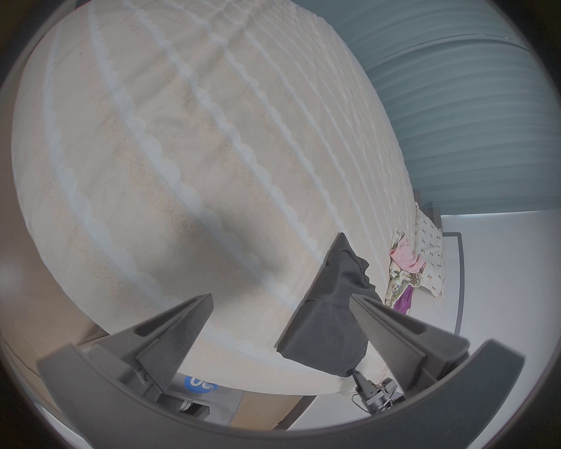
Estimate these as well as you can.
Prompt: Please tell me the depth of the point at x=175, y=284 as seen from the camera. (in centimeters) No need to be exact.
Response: about 11 cm

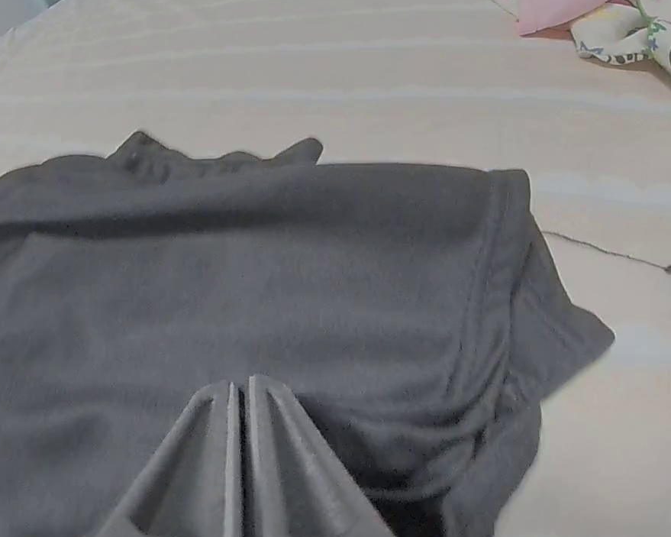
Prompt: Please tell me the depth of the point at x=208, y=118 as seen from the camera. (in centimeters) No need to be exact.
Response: about 26 cm

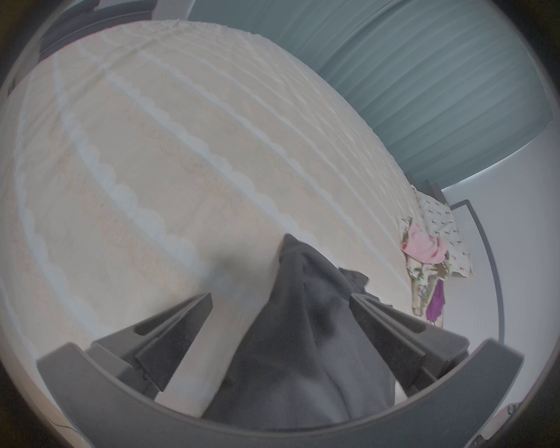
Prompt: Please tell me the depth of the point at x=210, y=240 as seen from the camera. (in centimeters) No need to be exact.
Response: about 10 cm

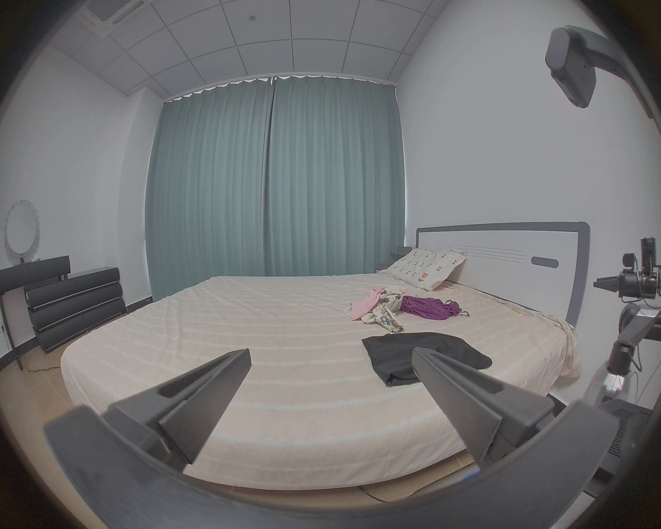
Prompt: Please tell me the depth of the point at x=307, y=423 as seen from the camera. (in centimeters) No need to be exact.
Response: about 27 cm

